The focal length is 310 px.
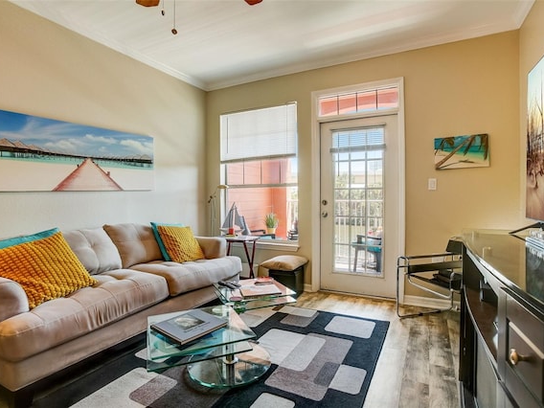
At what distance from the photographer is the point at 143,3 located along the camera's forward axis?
6.47 feet

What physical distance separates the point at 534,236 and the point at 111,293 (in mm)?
2622

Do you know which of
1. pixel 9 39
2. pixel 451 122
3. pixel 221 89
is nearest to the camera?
pixel 9 39

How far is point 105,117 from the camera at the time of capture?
3.26 metres

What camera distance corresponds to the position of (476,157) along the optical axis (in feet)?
9.65

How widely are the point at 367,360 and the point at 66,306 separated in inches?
78.4

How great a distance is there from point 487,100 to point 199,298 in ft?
10.8

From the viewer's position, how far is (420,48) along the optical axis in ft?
10.5

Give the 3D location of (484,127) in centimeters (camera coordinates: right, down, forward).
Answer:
(200, -72, 292)

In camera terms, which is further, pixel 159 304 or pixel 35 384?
pixel 159 304

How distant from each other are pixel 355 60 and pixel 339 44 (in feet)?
1.10

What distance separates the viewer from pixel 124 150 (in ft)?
11.2

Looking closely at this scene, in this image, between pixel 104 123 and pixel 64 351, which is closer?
pixel 64 351

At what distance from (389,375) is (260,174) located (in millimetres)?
2874

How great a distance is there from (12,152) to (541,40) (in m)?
4.11

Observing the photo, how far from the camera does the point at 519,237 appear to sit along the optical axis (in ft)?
6.28

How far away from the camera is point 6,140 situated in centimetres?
253

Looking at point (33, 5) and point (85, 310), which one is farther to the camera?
point (33, 5)

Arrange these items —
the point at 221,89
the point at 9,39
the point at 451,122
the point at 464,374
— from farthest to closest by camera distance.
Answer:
the point at 221,89 > the point at 451,122 > the point at 9,39 > the point at 464,374

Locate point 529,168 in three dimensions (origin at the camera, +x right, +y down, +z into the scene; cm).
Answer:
(191, -27, 229)

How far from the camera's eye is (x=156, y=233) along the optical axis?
3369 millimetres

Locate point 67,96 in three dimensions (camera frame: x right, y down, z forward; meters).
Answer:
(-1.89, -1.00, 2.94)

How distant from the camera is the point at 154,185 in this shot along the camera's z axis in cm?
378
